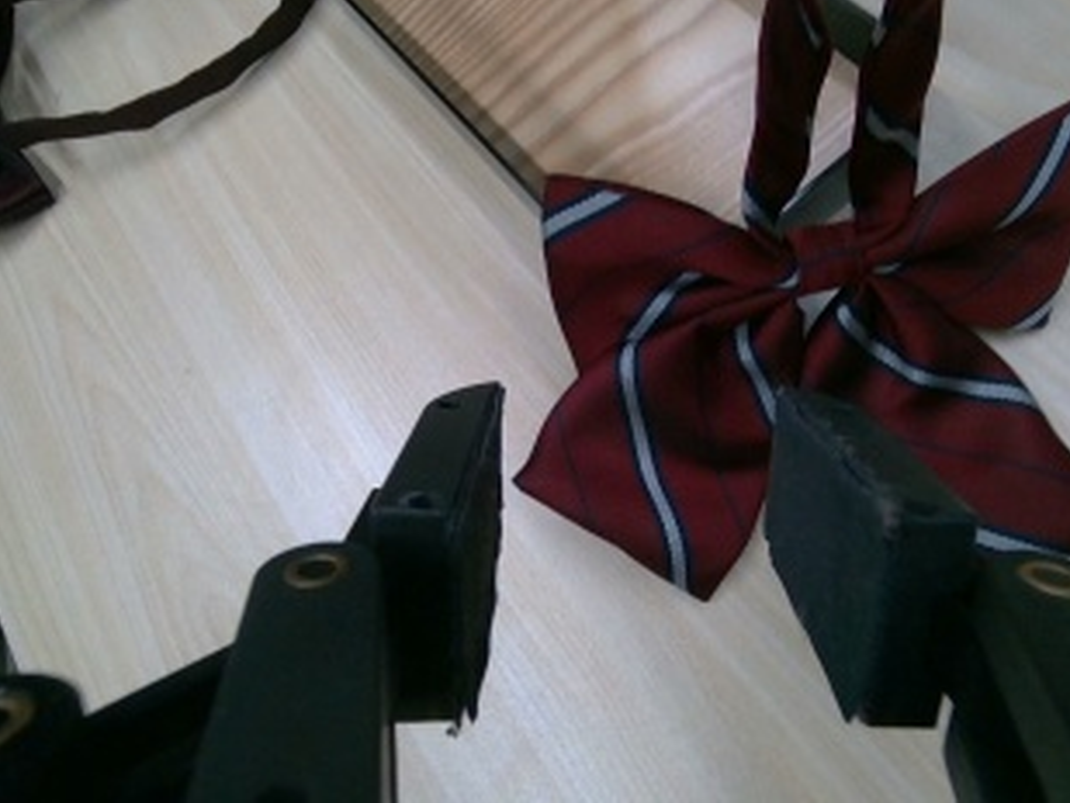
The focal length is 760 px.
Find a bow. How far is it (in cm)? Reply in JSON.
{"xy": [680, 289], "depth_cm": 18.7}
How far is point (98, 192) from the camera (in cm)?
29.2
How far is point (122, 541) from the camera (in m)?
0.250
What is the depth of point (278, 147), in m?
0.274
